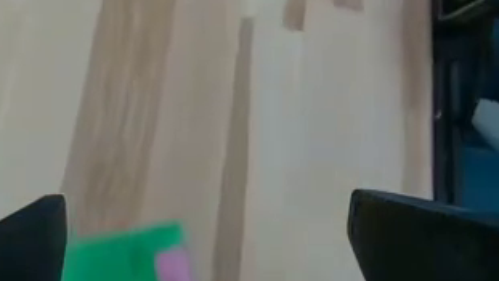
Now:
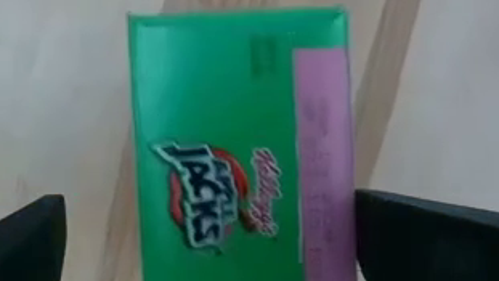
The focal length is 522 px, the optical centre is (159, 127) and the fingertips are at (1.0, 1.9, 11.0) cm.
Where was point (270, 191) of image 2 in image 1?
out of view
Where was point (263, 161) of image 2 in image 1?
out of view
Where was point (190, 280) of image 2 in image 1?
out of view
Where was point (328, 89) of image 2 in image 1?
[178, 273]
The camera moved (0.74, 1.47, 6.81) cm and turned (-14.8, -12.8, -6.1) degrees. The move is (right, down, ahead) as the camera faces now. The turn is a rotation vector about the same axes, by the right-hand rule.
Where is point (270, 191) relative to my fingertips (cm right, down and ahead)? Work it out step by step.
Match in image 1: out of view, so can't triangulate
Estimated depth ≈ 9.6 cm
Right of the camera = (x - centre x) * depth / focal length = (270 - 159) * 9.6 / 522 = 2.0 cm
Down from the camera = (y - centre y) * depth / focal length = (191 - 127) * 9.6 / 522 = 1.2 cm
From the fingertips = (right, down, depth) - fingertips = (2.0, 1.2, 9.6) - (1.0, 1.9, 11.0) = (1.0, -0.7, -1.4) cm
If I closed now, would that point be between the fingertips? maybe
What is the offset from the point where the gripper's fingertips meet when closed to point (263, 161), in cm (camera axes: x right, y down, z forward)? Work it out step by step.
Match in image 1: out of view, so can't triangulate
Estimated depth ≈ 9.6 cm
Right of the camera = (x - centre x) * depth / focal length = (263 - 159) * 9.6 / 522 = 1.9 cm
Down from the camera = (y - centre y) * depth / focal length = (161 - 127) * 9.6 / 522 = 0.6 cm
From the fingertips = (right, down, depth) - fingertips = (1.9, 0.6, 9.6) - (1.0, 1.9, 11.0) = (0.9, -1.3, -1.4) cm
If I closed now, would that point be between the fingertips? maybe
